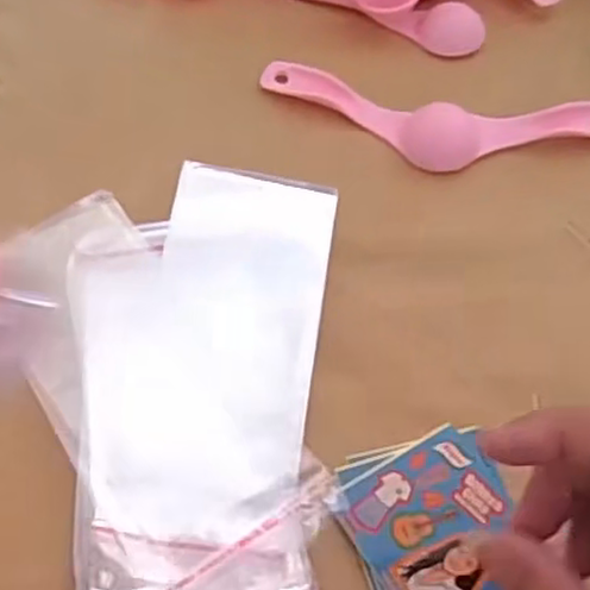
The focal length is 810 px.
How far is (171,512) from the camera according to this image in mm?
305

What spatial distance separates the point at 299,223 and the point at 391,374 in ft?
0.26

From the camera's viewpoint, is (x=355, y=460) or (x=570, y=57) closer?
(x=355, y=460)

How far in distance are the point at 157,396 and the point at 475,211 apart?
179mm

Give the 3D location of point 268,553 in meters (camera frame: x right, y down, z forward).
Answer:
(-0.010, 0.094, 0.294)

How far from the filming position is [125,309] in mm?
336

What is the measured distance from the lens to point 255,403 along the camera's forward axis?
1.071 feet

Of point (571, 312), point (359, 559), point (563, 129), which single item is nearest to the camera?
point (359, 559)

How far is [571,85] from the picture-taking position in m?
0.43

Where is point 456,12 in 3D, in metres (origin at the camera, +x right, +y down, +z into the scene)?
(0.087, -0.153, 0.443)

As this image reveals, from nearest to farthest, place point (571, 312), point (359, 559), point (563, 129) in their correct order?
point (359, 559)
point (571, 312)
point (563, 129)

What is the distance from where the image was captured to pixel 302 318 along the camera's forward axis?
0.34 metres

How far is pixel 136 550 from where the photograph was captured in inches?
11.63

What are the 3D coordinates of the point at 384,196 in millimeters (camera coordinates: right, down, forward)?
(44, -48, 398)

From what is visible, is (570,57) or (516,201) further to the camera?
(570,57)

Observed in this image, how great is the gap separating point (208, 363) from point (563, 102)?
0.763 ft

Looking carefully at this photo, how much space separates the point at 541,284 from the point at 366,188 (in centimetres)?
9.4

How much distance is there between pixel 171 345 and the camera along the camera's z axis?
334mm

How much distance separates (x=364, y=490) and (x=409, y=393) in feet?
0.17

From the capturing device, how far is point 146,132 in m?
0.41

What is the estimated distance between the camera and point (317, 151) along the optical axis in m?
0.41

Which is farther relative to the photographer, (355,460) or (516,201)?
(516,201)

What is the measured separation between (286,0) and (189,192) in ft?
0.51
